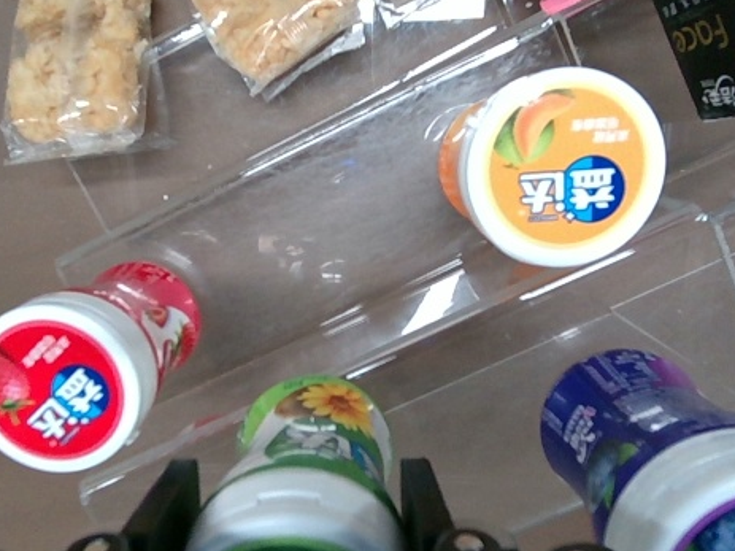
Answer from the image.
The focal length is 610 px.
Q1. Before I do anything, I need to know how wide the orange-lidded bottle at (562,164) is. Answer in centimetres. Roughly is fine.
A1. Somewhere near 6 cm.

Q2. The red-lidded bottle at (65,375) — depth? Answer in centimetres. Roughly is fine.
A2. That's 18 cm.

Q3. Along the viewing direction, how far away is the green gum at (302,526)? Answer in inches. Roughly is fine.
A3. Roughly 5 in.

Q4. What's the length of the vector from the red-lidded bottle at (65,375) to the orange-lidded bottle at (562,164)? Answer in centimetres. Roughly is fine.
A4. 15 cm

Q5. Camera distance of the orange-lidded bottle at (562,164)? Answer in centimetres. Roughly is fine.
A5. Close to 16 cm.

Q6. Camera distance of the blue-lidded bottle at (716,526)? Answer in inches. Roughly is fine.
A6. Depth: 5 in.

